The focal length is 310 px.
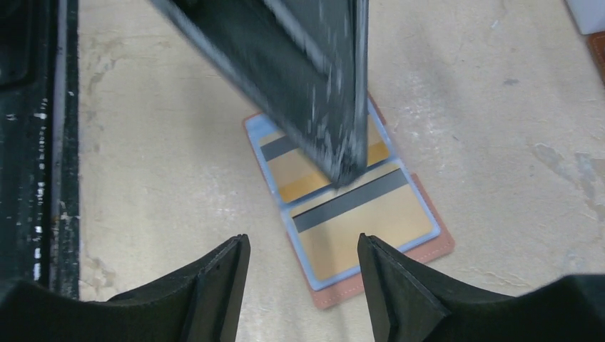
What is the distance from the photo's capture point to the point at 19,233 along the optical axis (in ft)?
0.864

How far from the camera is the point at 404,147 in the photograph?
0.236 meters

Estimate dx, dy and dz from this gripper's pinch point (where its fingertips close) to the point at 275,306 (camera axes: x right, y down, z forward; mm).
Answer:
(-21, 58, 75)

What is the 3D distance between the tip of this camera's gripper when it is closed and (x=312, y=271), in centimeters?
8.2

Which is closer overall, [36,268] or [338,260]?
[338,260]

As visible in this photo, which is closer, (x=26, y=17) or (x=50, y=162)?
(x=50, y=162)

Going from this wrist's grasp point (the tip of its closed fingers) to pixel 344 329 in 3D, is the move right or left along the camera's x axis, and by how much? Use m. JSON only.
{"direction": "right", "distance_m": 0.027}

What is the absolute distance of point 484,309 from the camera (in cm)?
4.6

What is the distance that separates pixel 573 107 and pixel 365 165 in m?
0.219

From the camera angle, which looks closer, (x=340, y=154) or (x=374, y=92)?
(x=340, y=154)

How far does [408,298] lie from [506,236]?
169mm

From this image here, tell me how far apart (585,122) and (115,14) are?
0.432 meters

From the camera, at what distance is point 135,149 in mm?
273

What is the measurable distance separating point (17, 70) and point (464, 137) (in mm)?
420

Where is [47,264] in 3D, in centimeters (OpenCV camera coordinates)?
(-21.8, 7.6, 25.6)

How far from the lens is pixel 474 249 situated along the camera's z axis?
8.30 inches

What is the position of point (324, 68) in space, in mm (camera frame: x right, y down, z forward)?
(5, -33, 96)

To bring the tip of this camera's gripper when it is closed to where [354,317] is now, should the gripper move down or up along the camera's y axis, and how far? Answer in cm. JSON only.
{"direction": "down", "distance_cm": 6.2}

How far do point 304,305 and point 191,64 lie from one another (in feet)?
0.762

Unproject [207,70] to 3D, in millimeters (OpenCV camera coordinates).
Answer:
(-91, -95, 282)

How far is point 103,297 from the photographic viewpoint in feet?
0.795

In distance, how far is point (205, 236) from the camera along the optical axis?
242 millimetres

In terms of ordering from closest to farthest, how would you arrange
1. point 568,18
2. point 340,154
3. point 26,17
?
point 340,154
point 568,18
point 26,17

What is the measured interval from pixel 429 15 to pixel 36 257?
0.391 metres

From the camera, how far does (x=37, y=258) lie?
25.6 centimetres

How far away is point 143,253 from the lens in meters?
0.247

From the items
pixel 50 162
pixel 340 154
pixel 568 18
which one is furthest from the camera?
pixel 50 162
